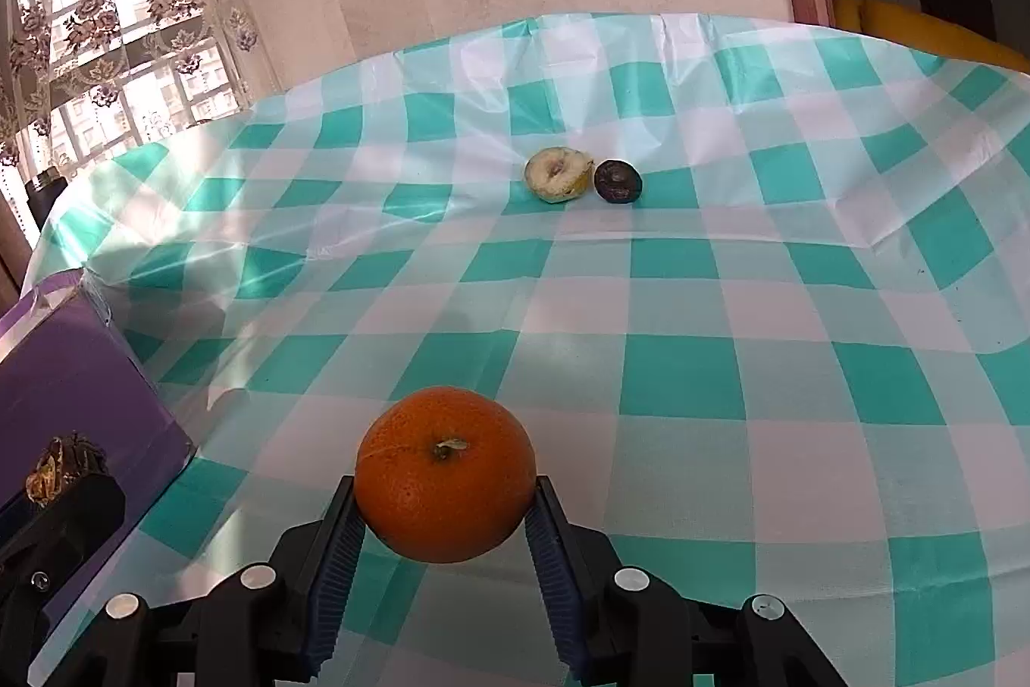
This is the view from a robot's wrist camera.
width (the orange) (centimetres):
4
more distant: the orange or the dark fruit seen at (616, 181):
dark fruit
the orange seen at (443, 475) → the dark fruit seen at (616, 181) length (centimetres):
34
